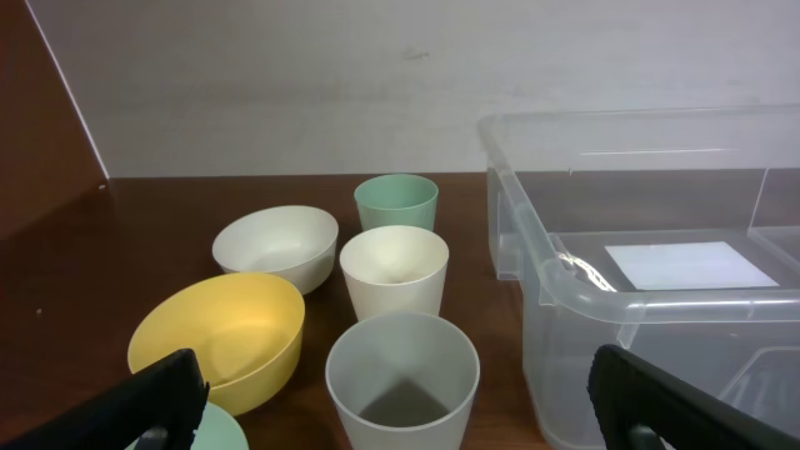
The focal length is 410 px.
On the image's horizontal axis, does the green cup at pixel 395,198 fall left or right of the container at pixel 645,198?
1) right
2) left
2) left
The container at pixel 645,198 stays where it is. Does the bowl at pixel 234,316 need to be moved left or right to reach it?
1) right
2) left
1) right
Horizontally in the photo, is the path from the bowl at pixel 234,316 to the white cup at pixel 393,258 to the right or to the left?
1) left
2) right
2) right
